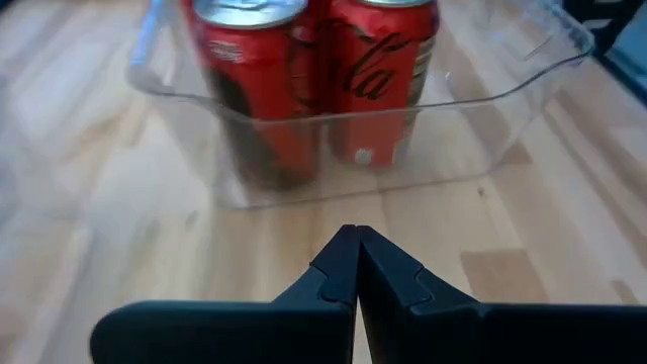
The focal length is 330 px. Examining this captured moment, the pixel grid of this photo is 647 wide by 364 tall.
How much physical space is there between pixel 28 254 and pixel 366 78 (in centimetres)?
24.9

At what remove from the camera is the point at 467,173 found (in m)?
0.26

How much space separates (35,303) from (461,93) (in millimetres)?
376

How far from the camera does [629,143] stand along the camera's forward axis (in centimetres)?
28.6

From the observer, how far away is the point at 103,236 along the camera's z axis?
0.737 ft

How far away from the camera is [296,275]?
0.686ft

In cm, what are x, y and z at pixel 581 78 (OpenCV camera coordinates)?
(27.3, -11.5, 34.7)

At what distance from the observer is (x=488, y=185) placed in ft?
0.84

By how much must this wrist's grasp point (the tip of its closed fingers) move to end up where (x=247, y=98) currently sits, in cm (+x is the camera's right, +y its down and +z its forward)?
(-5.5, -6.8, 7.6)

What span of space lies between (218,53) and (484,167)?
216 mm

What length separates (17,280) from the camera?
0.20 metres

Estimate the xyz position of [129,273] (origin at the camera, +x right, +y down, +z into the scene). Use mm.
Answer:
(-126, 57, 209)

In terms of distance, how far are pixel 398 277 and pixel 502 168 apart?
237mm

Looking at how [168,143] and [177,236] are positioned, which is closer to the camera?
[177,236]

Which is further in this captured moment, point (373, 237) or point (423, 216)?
point (423, 216)

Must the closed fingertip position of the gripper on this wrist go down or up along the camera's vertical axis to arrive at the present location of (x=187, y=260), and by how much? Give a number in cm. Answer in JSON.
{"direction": "down", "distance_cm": 3.0}

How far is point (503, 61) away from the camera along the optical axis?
36.5cm

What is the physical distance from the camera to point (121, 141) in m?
0.28

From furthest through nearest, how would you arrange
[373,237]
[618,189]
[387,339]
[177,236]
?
[618,189] > [177,236] > [373,237] > [387,339]

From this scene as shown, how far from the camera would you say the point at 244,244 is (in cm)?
22.3

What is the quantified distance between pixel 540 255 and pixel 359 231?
0.598ft

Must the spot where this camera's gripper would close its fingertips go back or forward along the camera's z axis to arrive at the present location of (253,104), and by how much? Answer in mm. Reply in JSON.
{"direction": "forward", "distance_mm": 79}

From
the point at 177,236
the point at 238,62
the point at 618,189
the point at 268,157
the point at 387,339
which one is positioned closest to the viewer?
the point at 387,339

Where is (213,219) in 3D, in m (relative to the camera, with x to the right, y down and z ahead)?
(-0.081, 0.025, 0.234)

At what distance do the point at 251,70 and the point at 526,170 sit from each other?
0.23m

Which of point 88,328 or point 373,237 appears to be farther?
point 88,328

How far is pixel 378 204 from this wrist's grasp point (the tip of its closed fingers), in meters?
0.14
